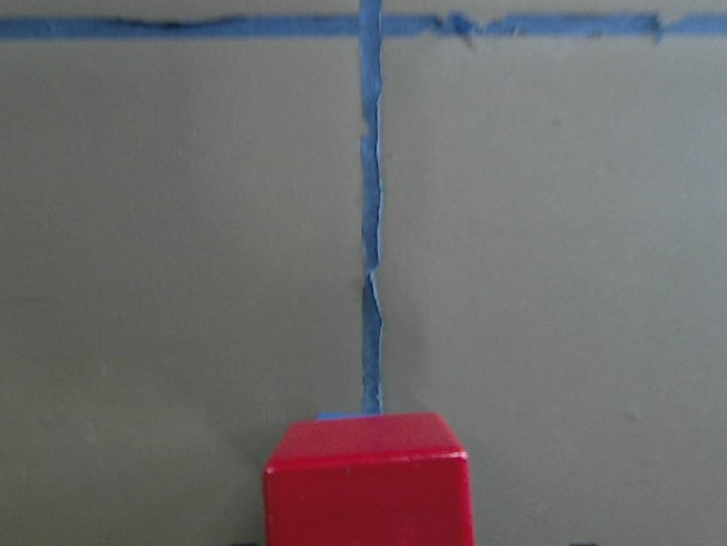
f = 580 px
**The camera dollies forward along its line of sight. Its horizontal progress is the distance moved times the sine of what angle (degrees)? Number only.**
3

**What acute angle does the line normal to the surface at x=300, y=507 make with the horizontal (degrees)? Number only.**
86

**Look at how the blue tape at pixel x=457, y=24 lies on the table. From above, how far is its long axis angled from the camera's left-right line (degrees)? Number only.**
1

